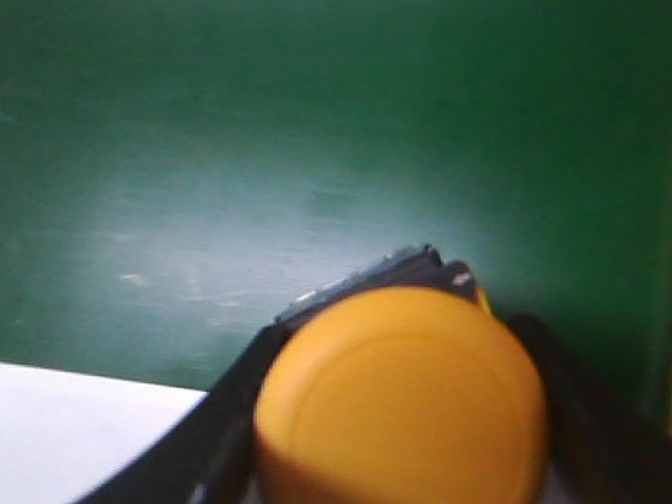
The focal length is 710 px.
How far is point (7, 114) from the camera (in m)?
0.247
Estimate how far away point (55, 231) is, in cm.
23.5
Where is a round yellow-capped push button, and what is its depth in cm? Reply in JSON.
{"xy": [402, 414], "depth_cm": 8.4}
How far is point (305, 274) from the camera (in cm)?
22.2
